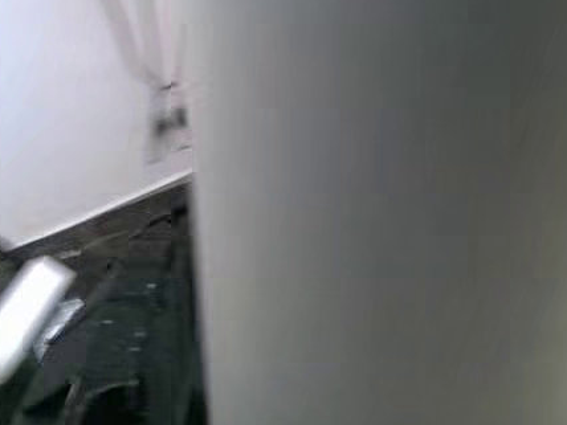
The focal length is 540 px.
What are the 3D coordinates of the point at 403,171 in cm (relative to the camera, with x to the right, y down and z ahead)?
(1.2, -0.4, 5.6)

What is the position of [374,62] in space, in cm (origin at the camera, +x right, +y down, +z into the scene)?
(0.9, -1.5, 5.3)

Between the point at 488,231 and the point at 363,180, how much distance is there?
1.3 cm

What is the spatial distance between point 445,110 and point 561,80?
11 millimetres

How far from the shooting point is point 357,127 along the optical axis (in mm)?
55

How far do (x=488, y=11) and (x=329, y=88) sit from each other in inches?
0.67

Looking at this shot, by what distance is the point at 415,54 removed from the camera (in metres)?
0.053

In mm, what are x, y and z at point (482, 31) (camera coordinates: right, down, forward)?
(19, -18, 52)

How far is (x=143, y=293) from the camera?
7.4 cm

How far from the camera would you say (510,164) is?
54 mm

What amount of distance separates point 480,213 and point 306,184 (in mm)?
18

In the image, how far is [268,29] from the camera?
5.3 cm

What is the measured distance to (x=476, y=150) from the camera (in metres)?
0.055

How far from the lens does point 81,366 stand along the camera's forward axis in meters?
0.065

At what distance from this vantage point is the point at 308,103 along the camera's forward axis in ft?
0.179

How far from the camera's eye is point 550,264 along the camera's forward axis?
5.5 centimetres
